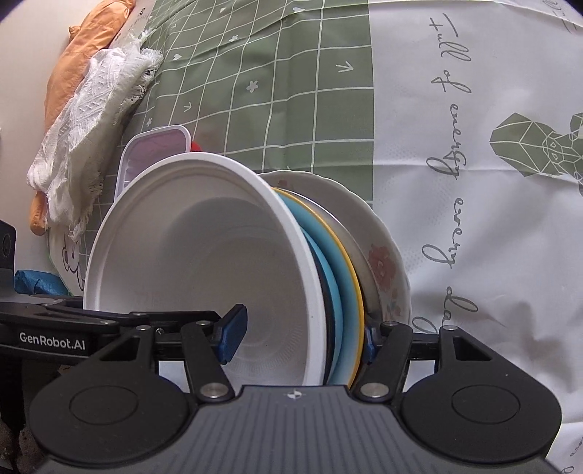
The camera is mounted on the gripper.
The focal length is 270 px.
Give me the direct distance from point (x=512, y=154) to point (x=104, y=324). Use mm. Number only.

261

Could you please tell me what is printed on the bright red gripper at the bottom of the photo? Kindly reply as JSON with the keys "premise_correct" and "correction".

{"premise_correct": false, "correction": "The gripper is black, not bright red, and no printing is plain to see on it."}

Is point (x=512, y=154) nearer than 80mm to the camera or not? Write 1 for yes and 0 for no.

0

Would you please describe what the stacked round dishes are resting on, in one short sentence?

The stacked round dishes are resting on a patterned cloth or covering with green and white areas.

Let me check the distance from the point located at (x=157, y=153) to the white cloth located at (x=91, y=146). Use mm. Number only.

149

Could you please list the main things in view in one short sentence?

In view are a stack of bowls and plates, a patterned covering, a crumpled translucent plastic bag, something orange, a small pinkish container and a black gripper.

